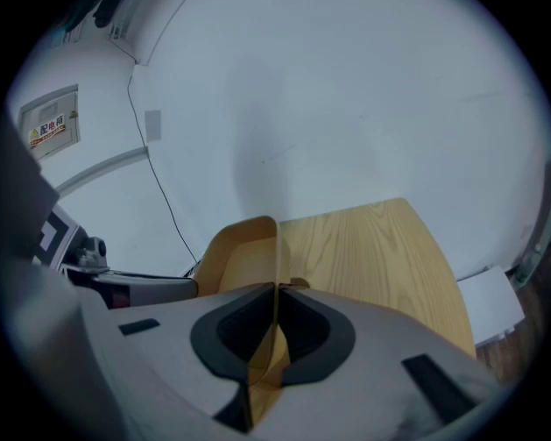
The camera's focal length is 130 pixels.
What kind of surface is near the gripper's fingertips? A light wood-grain tabletop
What's the camera's distance to the spot at (330, 151)? 32.8 cm
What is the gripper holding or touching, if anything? A tan, open tray-like container
Find the depth of the container at (240, 254). 18.3 cm
What's the additional depth of the spot at (222, 146) compared with the spot at (250, 262)? 30.2 cm
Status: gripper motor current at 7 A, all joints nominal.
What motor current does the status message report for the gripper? The gripper motor current is reported as 7 A.
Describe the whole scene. A wide, fisheye view looks past a grey gripper with black fingertips at a tan, tray-like container by a wood-grain surface. Behind it is a plain white wall with a dark cable running down it. A small panel with a sign on it is at the left, and a white object sits at the lower right.
